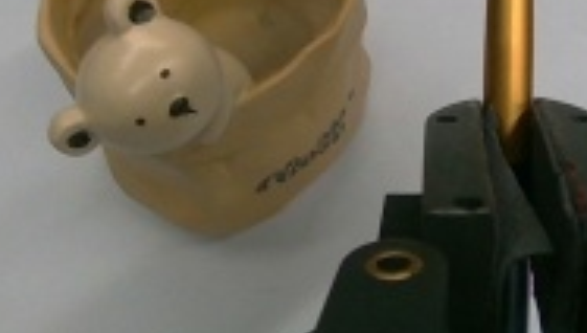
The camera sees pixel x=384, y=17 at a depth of 25cm.
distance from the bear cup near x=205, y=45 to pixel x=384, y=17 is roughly 12cm
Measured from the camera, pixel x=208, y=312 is 22cm away.
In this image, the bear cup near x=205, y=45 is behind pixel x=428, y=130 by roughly 5cm.
